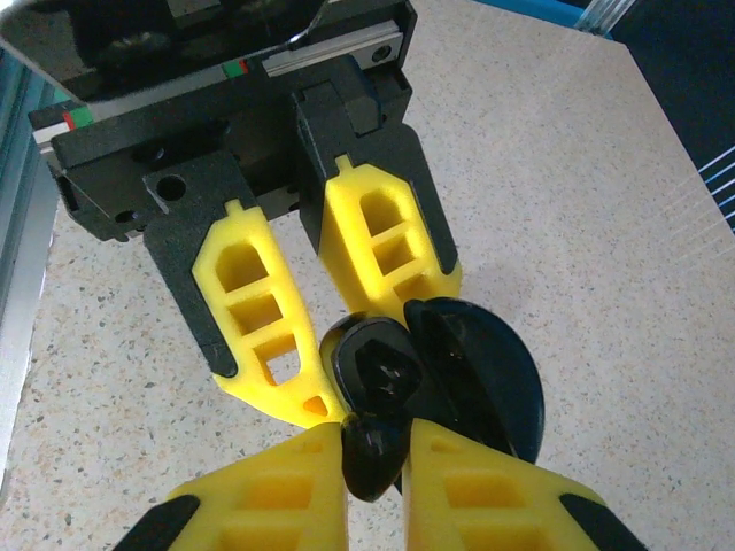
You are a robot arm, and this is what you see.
From the camera, how far is the surface at (493, 246), in centimetres? A rough figure will do.
40cm.
Which of the two, the earbud at (374, 450) or the open case at (385, 365), is further from the camera?
The open case.
Compute the depth of the surface at (494, 413) in camera coordinates. Give it in centimetres. A rough figure will do.
9cm.
distance camera the surface at (218, 187)
Give it in centimetres. A rough figure will do.
10cm.
Along the viewing direction, how far away is the surface at (86, 149), in centimetres? A rough figure will do.
9cm.
Who's closer to the camera, the surface at (196, 80) or the surface at (502, 88)?
The surface at (196, 80).
Checking: how far is the surface at (218, 187) from the open case at (385, 365), in centimetres? A rough figure will do.
5cm.
